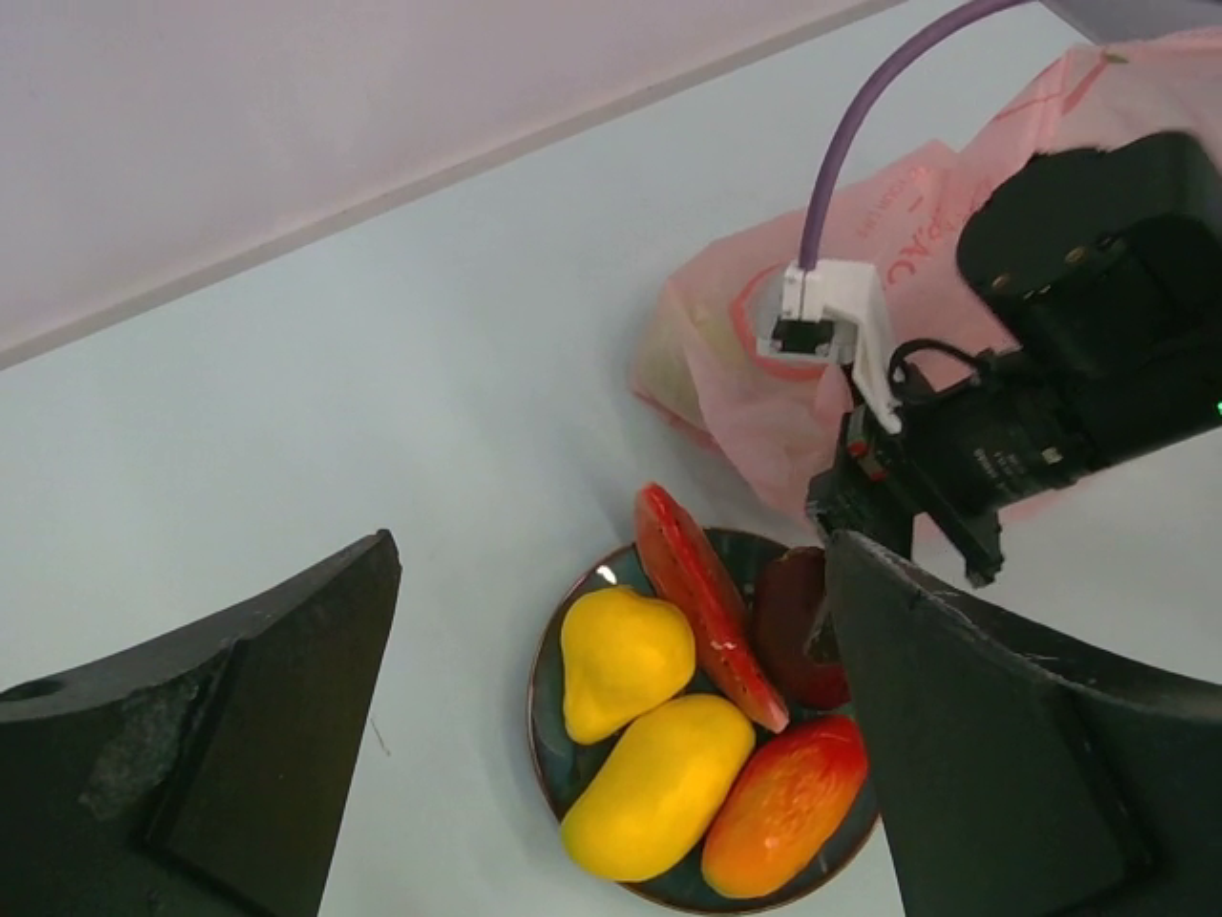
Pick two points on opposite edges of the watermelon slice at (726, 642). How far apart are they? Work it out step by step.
True span ≈ 14.8 cm
Opposite edges: (640, 491), (776, 730)
Span in pixels = √((776 − 640)² + (730 − 491)²) = 275 px
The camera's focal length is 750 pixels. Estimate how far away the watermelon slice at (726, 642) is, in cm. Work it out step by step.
Distance from the camera = focal length × true span ÷ span in pixels = 750 × 14.8 ÷ 275 = 40.4 cm
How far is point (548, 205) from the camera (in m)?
0.630
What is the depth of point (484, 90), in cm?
61.8
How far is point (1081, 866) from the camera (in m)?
0.070
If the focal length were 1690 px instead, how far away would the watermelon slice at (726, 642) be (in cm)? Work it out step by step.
Distance from the camera = focal length × true span ÷ span in pixels = 1690 × 14.8 ÷ 275 = 91.0 cm
